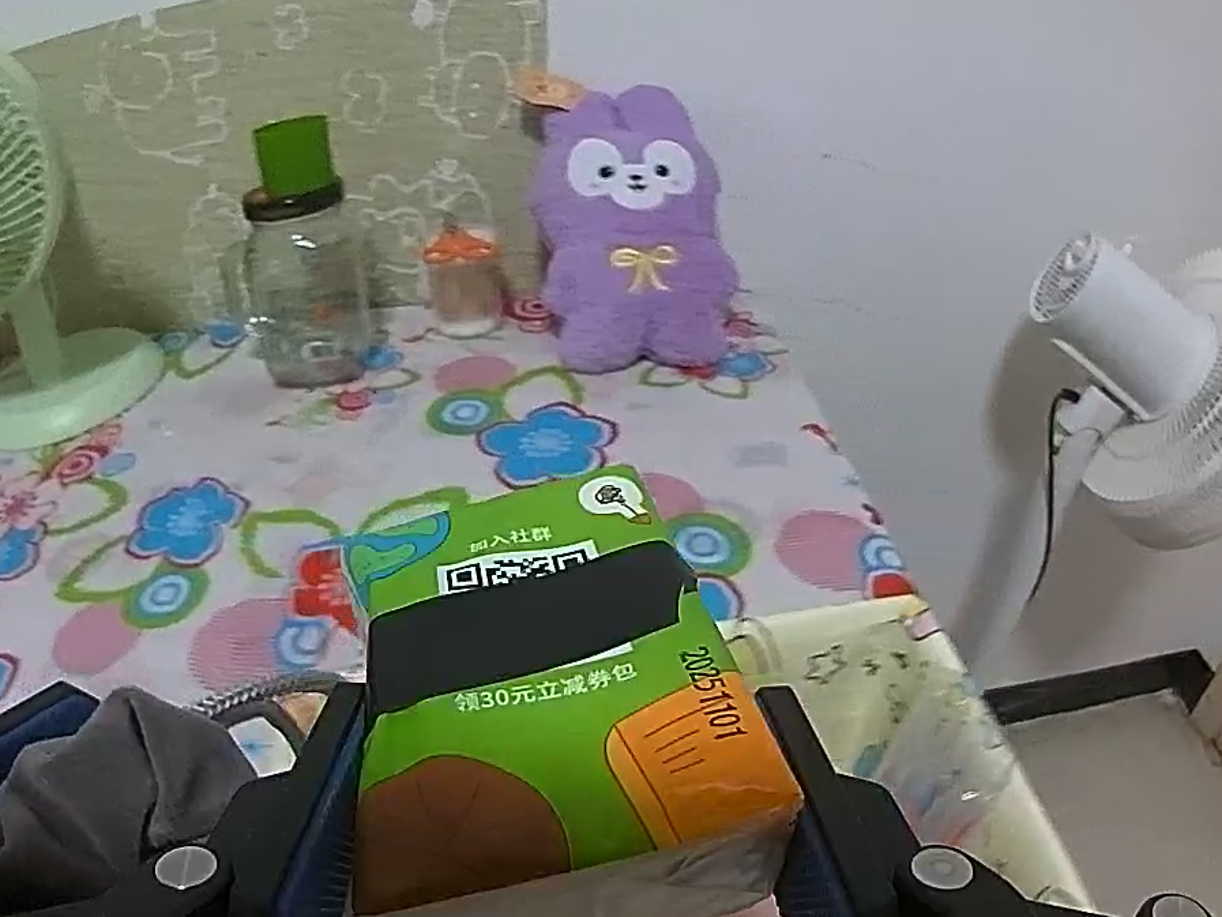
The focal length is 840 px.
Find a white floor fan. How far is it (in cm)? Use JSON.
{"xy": [1200, 405], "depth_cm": 52.6}
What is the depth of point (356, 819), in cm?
9.3
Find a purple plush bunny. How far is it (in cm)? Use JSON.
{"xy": [625, 190], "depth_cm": 54.9}
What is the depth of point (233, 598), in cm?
40.2
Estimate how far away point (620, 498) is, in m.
0.13
